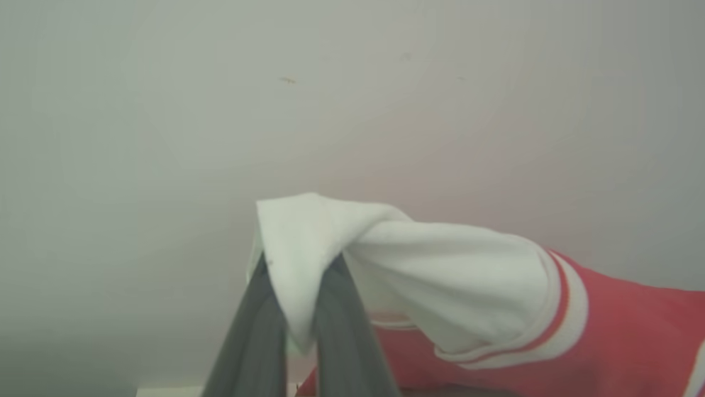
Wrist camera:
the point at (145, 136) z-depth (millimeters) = 236
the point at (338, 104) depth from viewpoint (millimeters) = 247
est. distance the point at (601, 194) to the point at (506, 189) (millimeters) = 91
